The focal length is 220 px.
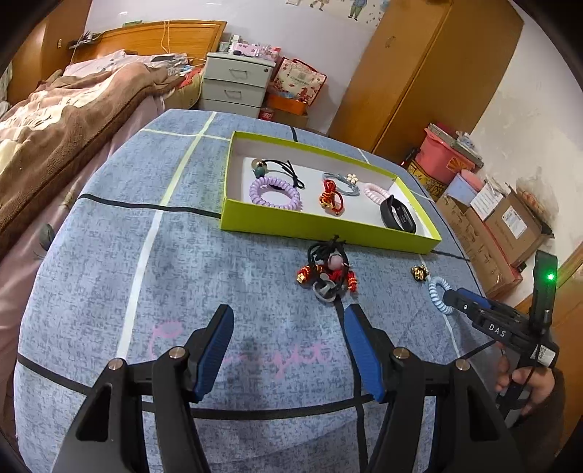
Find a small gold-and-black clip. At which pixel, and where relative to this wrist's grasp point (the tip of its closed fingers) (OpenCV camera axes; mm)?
(419, 272), offset (153, -9, 98)

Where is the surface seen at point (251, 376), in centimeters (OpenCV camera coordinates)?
(-2.2, 7.7, 12.0)

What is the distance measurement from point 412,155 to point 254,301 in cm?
123.3

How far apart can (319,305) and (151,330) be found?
12.5cm

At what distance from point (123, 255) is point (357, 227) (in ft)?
0.67

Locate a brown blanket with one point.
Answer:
(62, 116)

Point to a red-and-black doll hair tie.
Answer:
(330, 271)

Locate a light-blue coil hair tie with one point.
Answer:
(439, 295)

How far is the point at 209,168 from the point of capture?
23.8 centimetres

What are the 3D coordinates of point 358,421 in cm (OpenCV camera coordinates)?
(4.9, 11.8, 11.6)

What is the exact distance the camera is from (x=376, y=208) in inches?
11.71

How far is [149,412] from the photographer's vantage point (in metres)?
0.08

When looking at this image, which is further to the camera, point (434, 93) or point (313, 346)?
point (434, 93)

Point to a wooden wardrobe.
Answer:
(419, 73)

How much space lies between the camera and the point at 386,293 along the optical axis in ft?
0.67

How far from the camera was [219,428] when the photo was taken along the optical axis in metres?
0.09

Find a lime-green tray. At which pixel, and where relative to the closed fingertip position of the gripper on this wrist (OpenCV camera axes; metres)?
[321,233], offset (0.031, -0.051, 0.075)

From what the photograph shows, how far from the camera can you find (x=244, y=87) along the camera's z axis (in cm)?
102.4

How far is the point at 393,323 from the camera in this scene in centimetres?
18.3

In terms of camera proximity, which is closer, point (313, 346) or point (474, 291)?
point (313, 346)

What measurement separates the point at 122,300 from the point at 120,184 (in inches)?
5.19

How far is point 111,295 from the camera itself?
11.7cm

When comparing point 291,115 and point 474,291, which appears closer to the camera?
point 474,291
